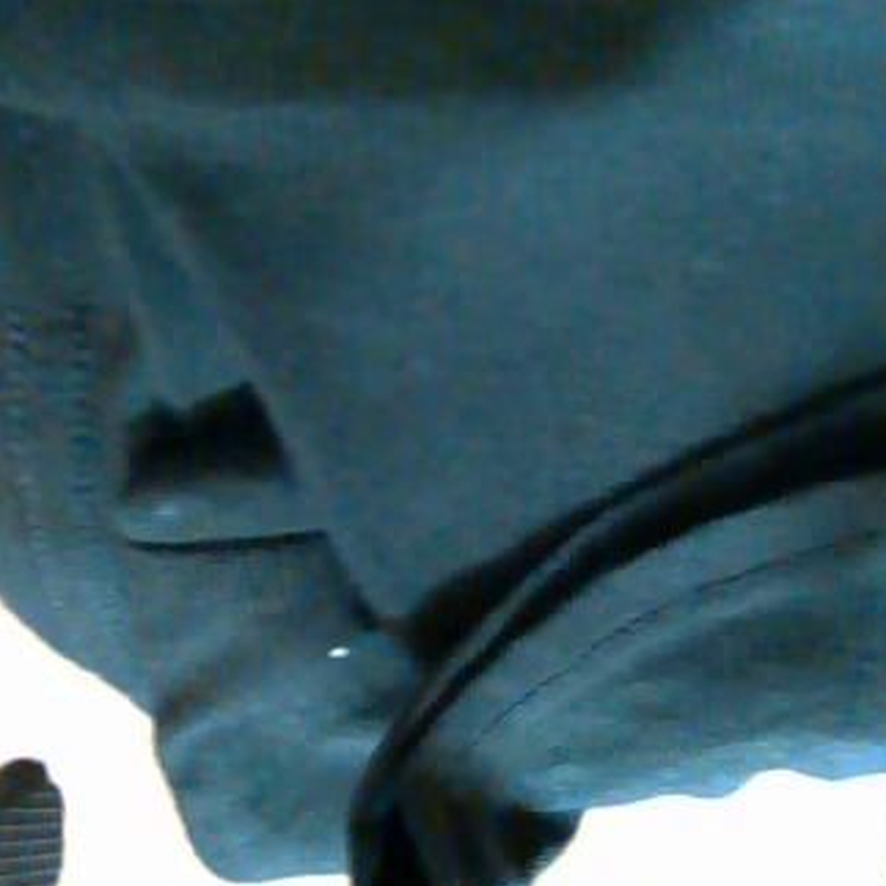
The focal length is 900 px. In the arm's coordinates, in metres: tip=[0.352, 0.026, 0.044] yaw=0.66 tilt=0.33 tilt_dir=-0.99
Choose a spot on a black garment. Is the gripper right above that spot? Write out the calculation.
Black garment: pixel (631, 397)
Spot straight below the gripper: (489, 491)
Error right in the image ≈ 0.018 m
Error up in the image ≈ 0.015 m
Image right, in the arm's axes = (cos(yaw), sin(yaw)) = (cos(0.66), sin(0.66)) = (0.790, 0.613)
Image up, in the arm's axes = (-sin(yaw), cos(yaw)) = (-0.613, 0.790)
Move = error right · image right + error up · image up = 0.018 · (0.790, 0.613) + 0.015 · (-0.613, 0.790) = (0.005, 0.023) m
New position = tip + move = (0.352, 0.026) + (0.005, 0.023) = (0.357, 0.049) m
Length of the move = √(0.005² + 0.023²) = 0.024 m
Lined up (within 0.02 m)? 0.024 ≥ 0.02, so no
